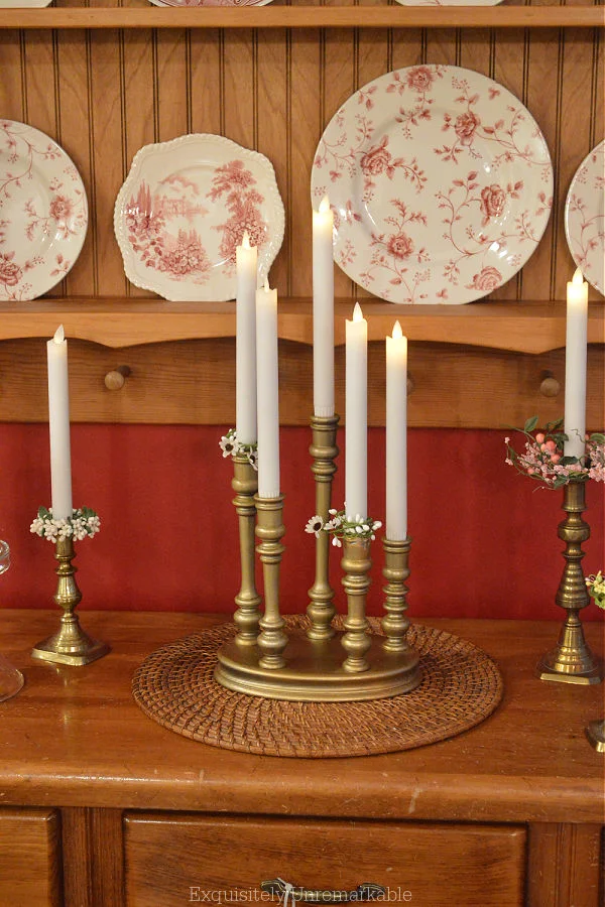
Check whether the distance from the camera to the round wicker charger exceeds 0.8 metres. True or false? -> True
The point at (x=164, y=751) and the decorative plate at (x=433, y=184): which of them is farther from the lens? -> The farther one is the decorative plate at (x=433, y=184).
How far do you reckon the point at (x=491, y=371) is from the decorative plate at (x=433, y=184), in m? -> About 0.2 metres, straight-line.
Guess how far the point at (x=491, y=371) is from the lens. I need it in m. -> Close to 1.8 metres.
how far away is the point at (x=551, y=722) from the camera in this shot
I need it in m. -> About 1.6 metres from the camera.
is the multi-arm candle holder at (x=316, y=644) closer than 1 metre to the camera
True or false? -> False
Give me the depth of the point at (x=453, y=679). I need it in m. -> Its depth is about 1.6 metres.
